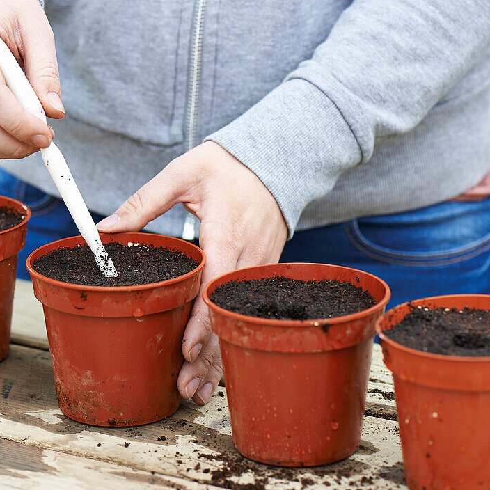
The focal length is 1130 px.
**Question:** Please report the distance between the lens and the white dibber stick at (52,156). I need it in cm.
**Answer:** Somewhere near 71.4cm.

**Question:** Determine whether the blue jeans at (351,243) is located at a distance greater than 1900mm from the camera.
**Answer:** no

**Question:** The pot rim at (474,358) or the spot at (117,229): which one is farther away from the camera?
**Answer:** The spot at (117,229), I'd say.

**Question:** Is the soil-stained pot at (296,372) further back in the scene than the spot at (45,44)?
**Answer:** no

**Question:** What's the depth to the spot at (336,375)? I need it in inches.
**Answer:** Depth: 25.1in.

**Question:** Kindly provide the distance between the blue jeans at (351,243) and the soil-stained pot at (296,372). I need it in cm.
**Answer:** 29.6cm

